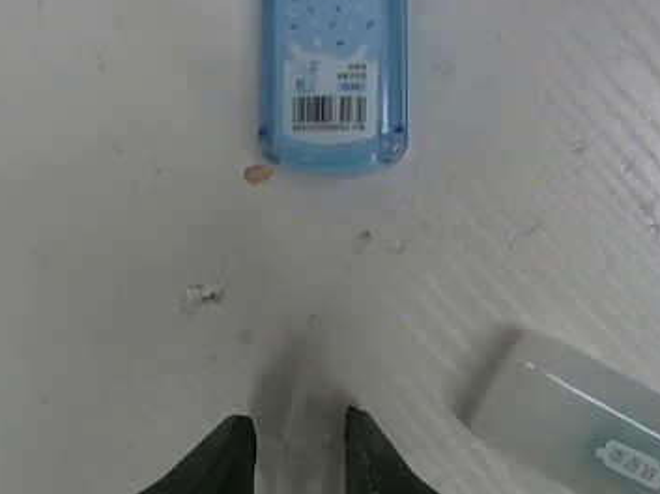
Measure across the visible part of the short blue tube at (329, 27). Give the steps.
Real span: about 2.6 cm
Endpoints: (260, 27), (406, 27)
Span in pixels = 406 - 260 = 146 px
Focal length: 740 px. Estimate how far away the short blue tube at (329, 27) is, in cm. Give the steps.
Depth = focal length * real span / span in pixels = 740 * 2.6 / 146 = 13.2 cm
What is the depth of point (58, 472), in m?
0.165
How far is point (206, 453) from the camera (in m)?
0.119
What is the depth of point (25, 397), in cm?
16.3
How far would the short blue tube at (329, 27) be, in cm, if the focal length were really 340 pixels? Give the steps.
Depth = focal length * real span / span in pixels = 340 * 2.6 / 146 = 6.1 cm
